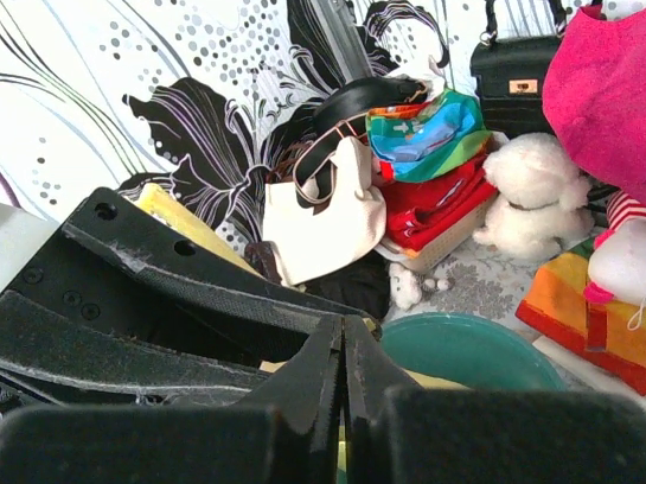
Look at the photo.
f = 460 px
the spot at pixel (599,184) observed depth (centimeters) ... 69.2
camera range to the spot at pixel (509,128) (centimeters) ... 71.0
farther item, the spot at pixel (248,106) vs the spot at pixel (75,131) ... spot at pixel (248,106)
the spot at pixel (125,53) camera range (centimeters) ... 72.6
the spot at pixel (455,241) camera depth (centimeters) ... 80.1
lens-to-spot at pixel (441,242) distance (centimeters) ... 76.7
